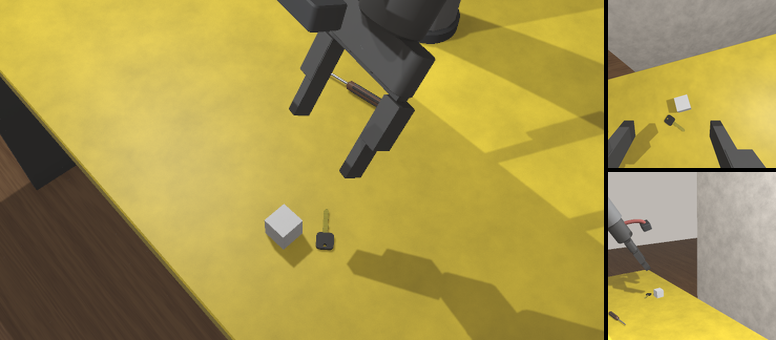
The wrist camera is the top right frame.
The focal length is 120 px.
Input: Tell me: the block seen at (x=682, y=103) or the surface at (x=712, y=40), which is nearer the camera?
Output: the block seen at (x=682, y=103)
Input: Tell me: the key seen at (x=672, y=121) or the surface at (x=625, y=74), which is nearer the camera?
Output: the key seen at (x=672, y=121)
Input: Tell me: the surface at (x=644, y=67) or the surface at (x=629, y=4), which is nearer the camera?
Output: the surface at (x=629, y=4)
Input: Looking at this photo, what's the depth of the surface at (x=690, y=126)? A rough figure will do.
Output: roughly 28 cm
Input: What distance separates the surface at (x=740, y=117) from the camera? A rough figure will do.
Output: roughly 28 cm
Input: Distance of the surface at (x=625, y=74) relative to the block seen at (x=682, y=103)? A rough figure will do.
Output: roughly 116 cm
